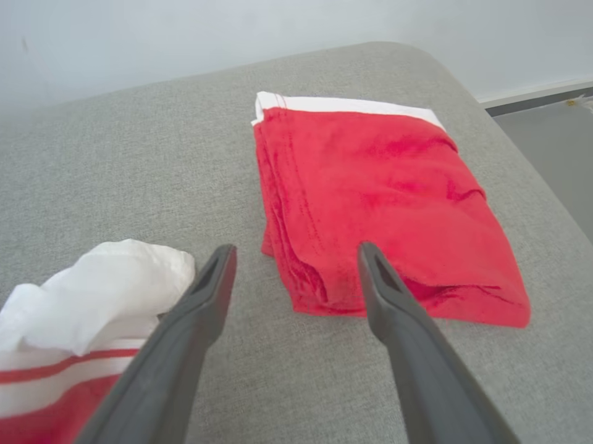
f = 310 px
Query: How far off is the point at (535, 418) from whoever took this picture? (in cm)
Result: 16.4
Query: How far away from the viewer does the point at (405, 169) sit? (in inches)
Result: 8.8
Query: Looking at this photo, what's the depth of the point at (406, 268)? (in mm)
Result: 156
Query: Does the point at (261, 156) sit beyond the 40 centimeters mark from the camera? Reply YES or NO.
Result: NO.
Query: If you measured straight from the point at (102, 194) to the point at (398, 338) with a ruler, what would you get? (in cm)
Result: 24.4
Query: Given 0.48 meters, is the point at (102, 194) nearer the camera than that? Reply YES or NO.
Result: YES.
